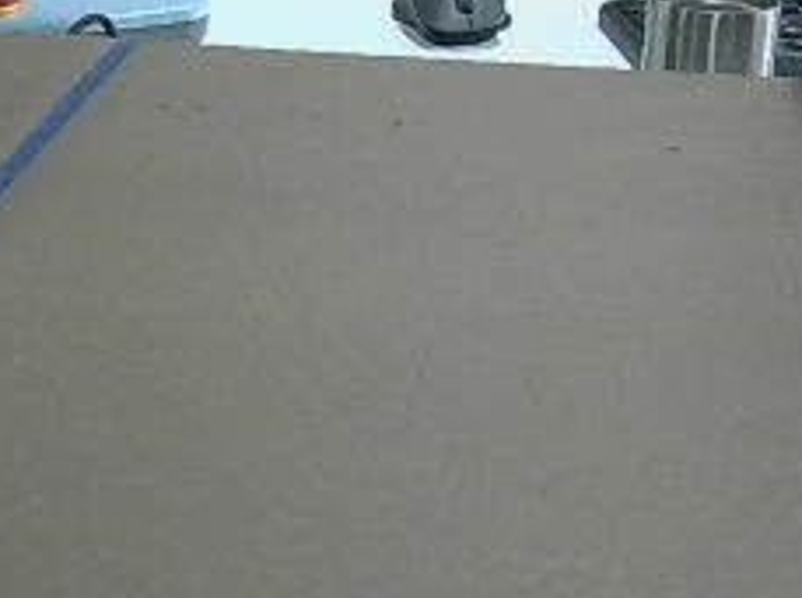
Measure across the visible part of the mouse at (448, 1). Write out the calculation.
Real span ≈ 7.2 cm
Edges: (393, 1), (502, 1)
Span in the image = 502 - 393 = 109 px
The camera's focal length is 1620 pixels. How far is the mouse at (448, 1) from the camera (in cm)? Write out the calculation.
Distance = focal length · real span / span in the image = 1620 · 7.2 / 109 = 107.0 cm
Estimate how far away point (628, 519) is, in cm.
36.6
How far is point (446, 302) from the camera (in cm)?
46.5
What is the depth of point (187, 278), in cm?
47.5
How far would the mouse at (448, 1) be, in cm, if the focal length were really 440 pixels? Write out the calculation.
Distance = focal length · real span / span in the image = 440 · 7.2 / 109 = 29.1 cm
